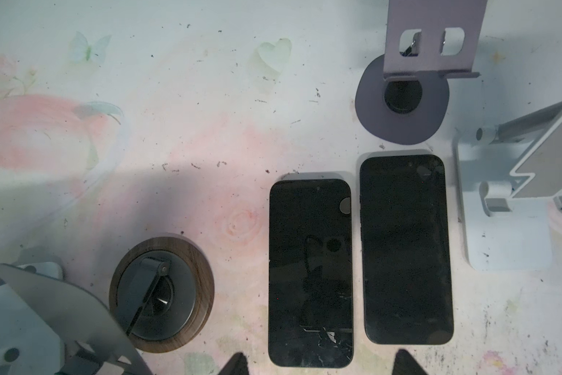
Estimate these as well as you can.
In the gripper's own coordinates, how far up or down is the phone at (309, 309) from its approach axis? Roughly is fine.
down: 7 cm
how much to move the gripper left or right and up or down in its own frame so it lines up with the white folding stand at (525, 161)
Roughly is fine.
right: 12 cm / up: 5 cm
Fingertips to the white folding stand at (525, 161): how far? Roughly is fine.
16 cm
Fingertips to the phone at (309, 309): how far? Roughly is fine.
12 cm
